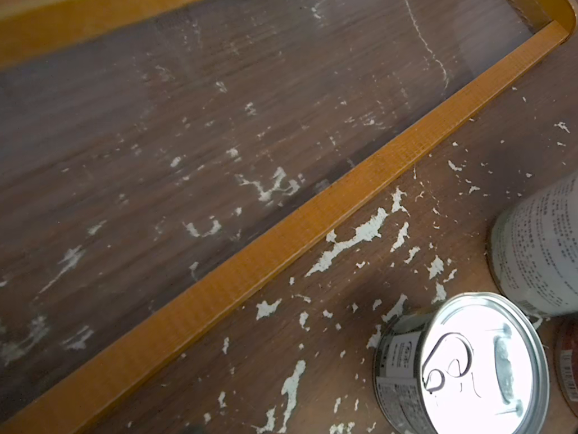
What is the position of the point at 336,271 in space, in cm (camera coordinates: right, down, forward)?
(3.0, 3.1, 23.2)

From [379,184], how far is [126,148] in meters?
0.141

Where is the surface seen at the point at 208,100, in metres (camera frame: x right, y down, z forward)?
(-0.045, -0.066, 0.253)

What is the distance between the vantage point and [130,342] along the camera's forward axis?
18.6cm

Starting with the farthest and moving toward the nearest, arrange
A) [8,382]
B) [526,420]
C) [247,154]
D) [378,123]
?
[378,123] → [247,154] → [8,382] → [526,420]

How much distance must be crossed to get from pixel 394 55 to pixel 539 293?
0.198 m

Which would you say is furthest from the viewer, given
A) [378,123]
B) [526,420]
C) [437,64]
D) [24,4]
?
[437,64]

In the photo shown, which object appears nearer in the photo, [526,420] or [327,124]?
[526,420]

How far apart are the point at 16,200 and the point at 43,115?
44 millimetres

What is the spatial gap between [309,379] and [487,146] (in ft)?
0.704

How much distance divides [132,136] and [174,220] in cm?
5.0

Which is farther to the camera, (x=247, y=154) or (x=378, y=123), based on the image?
(x=378, y=123)

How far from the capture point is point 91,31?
0.082 meters

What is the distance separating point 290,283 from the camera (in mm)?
226

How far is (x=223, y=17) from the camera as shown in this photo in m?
0.273

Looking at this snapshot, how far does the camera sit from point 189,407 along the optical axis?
0.201m

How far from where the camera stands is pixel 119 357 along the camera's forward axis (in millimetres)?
184

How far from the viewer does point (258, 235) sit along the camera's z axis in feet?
0.751

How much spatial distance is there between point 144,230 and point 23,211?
0.051 metres

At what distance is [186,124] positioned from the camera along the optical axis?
0.807ft

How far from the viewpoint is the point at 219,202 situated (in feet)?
0.768

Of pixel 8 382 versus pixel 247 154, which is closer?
pixel 8 382

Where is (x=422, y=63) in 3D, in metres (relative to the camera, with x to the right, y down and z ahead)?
(0.108, -0.116, 0.293)
